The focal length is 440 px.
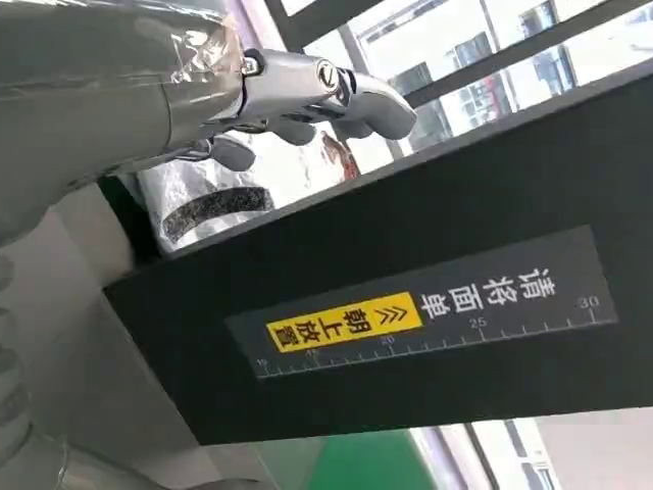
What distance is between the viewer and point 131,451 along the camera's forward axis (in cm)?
28.0

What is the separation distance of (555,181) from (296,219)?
0.117 m

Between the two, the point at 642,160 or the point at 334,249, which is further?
the point at 334,249

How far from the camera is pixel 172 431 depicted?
1.027 ft

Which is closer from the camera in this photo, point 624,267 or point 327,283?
point 624,267

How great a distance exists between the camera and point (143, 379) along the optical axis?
304 millimetres

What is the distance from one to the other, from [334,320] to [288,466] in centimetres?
24.7

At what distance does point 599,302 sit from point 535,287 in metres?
0.025

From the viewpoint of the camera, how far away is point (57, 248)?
0.277 meters

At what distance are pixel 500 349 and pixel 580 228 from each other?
2.70 inches

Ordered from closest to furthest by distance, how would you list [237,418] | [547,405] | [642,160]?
[642,160], [547,405], [237,418]

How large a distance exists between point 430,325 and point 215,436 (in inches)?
7.63

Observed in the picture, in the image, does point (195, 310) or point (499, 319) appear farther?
point (195, 310)

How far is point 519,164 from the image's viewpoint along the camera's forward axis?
176 mm

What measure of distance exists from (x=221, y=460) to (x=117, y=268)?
172mm

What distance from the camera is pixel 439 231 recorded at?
0.198 meters

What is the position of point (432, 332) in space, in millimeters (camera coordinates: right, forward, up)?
(53, 220, -44)

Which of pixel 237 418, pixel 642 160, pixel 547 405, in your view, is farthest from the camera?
pixel 237 418

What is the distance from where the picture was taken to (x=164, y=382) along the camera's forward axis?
0.313m

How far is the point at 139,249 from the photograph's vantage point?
33.8cm

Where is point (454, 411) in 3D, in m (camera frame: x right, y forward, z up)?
(0.069, 0.236, -0.090)

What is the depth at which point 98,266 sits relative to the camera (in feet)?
0.983

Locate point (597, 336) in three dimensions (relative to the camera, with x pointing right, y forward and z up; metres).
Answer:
(0.118, 0.193, -0.040)
